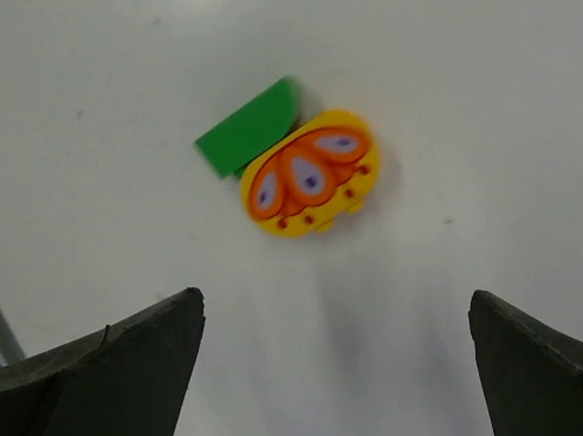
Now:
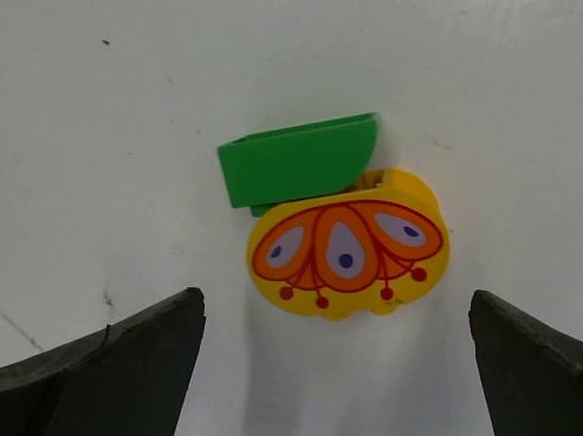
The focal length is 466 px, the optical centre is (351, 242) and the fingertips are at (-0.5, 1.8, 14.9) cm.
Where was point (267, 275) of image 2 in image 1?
[265, 216]
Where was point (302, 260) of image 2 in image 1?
[282, 195]
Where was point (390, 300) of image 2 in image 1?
[354, 197]
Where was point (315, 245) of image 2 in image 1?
[285, 180]
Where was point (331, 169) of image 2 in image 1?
[272, 123]
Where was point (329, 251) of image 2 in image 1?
[296, 180]
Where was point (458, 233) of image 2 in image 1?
[383, 130]
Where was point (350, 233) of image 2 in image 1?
[305, 161]
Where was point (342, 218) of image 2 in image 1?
[295, 153]
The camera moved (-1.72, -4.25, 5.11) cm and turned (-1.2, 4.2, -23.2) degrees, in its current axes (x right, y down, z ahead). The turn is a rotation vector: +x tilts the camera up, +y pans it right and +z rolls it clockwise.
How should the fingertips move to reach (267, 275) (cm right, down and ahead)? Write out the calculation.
In image 1: (265, 216)
Lens distortion: small
Corrected for the turn = (265, 216) rotated by (1.2, -4.2, 23.2) degrees = (249, 167)
Disparity in y = 167 − 275 = -108 px
Pixels from centre = 167 − 242 = -75 px
Depth = (focal length × move down − pixels from centre × move ahead) ÷ disparity = (466 × (-4.25) − (-75) × 5.11) ÷ (-108) = (-1980.5 − (-383.25)) ÷ (-108) = -1597.25 ÷ (-108) = 14.8 cm
Right of the camera = (x − centre x) × depth ÷ focal length = (267 − 351) × 14.8 ÷ 466 = -2.7 cm
Down from the camera = (y − centre y) × depth ÷ focal length = (275 − 242) × 14.8 ÷ 466 = 1.0 cm
Offset = (right, down, depth) − fingertips = (-2.7, 1.0, 14.8) − (-0.5, 1.8, 14.9) = (-2.2, -0.8, -0.1) cm
Between the fingers? maybe
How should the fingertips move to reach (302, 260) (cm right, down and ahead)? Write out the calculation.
In image 1: (282, 195)
Lens distortion: small
Corrected for the turn = (282, 195) rotated by (1.2, -4.2, 23.2) degrees = (274, 154)
Disparity in y = 154 − 260 = -106 px
Pixels from centre = 154 − 242 = -88 px
Depth = (focal length × move down − pixels from centre × move ahead) ÷ disparity = (466 × (-4.25) − (-88) × 5.11) ÷ (-106) = (-1980.5 − (-449.68)) ÷ (-106) = -1530.82 ÷ (-106) = 14.4 cm
Right of the camera = (x − centre x) × depth ÷ focal length = (302 − 351) × 14.4 ÷ 466 = -1.5 cm
Down from the camera = (y − centre y) × depth ÷ focal length = (260 − 242) × 14.4 ÷ 466 = 0.6 cm
Offset = (right, down, depth) − fingertips = (-1.5, 0.6, 14.4) − (-0.5, 1.8, 14.9) = (-1.0, -1.2, -0.5) cm
Between the fingers? maybe
